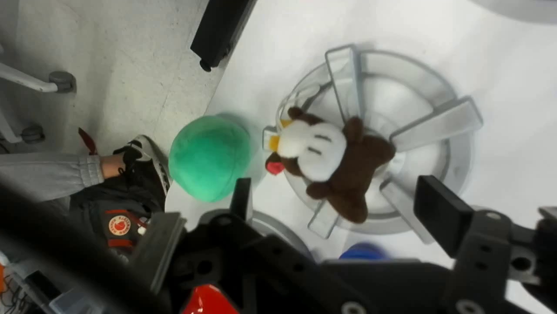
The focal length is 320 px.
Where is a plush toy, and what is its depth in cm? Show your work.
Position in the image: (335, 156)
Opposite edges: (308, 195), (354, 117)
Apparent size = √((354 − 308)² + (195 − 117)²) = 91 px
Real size ≈ 6.0 cm
Distance from the camera = focal length × real size ÷ apparent size = 320 × 6.0 ÷ 91 = 21.1 cm
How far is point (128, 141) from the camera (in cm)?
105.2
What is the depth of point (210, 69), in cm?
75.4
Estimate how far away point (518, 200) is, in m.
0.206
